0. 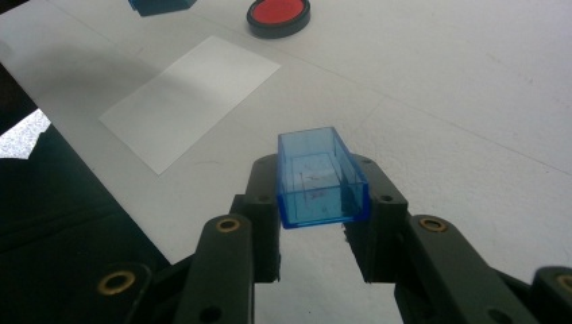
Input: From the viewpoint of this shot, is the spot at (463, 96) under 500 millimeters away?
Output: Yes.
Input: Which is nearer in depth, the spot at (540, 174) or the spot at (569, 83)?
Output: That would be the spot at (540, 174).
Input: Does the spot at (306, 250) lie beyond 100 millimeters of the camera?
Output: Yes.
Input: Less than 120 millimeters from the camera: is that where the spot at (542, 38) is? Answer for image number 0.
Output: No.
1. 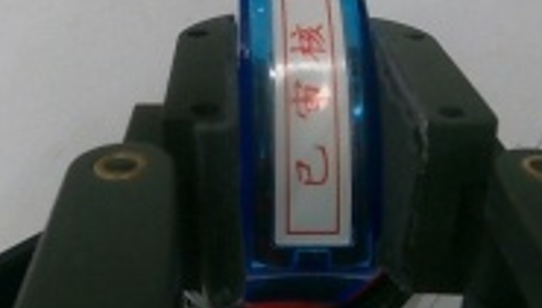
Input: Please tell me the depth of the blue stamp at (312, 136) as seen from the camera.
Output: Roughly 102 millimeters from the viewpoint.
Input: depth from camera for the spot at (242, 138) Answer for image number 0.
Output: Roughly 237 millimeters from the viewpoint.
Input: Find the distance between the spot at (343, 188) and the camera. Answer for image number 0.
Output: About 81 millimeters.
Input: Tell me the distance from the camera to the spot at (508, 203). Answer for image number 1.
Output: The camera is 76 millimeters from the spot at (508, 203).
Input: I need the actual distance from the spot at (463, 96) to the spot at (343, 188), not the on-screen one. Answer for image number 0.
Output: It's about 198 millimeters.
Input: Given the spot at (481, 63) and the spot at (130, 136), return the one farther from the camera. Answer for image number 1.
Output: It would be the spot at (481, 63).
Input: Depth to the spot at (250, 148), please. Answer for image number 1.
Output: Looks like 102 millimeters.
